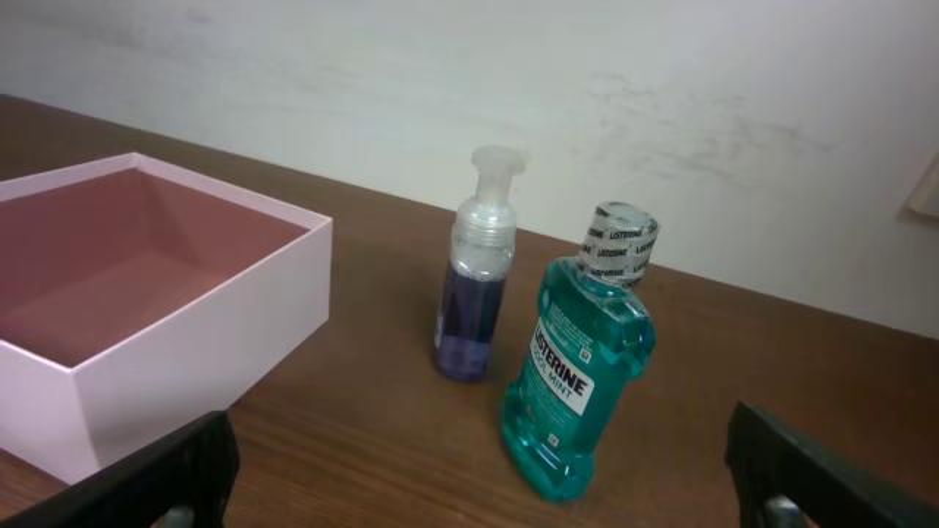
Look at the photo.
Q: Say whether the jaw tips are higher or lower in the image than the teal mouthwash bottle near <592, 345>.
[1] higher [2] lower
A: 2
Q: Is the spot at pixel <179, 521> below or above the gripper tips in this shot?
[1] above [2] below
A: 2
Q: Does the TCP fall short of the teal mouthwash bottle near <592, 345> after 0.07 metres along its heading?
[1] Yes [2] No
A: 1
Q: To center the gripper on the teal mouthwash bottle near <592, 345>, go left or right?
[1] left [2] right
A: 2
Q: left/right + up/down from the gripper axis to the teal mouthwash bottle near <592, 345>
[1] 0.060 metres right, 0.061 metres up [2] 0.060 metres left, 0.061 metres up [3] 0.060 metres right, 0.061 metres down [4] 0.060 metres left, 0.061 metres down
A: 3
